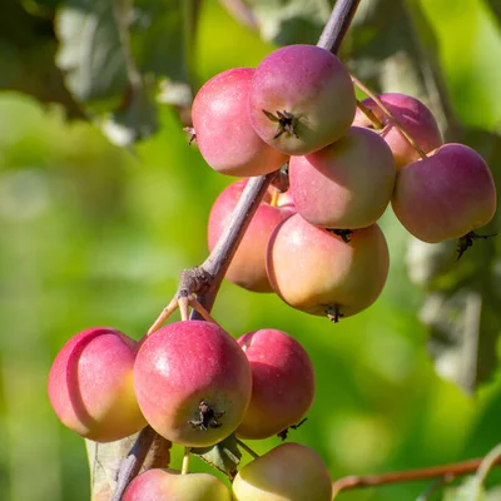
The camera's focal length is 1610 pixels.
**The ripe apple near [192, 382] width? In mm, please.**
35 mm.

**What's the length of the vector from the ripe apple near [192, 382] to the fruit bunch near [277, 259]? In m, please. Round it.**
0.06 m.

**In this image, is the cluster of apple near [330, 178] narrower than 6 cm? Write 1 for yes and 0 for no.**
0

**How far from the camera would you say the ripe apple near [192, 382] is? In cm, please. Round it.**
44 cm.

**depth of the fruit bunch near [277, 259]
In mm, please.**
489 mm.

